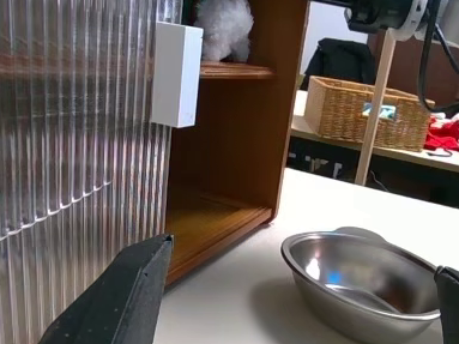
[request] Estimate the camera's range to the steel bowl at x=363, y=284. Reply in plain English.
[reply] In this image, the depth of the steel bowl at x=363, y=284 is roughly 40.4 cm.
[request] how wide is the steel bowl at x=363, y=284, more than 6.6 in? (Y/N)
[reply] N
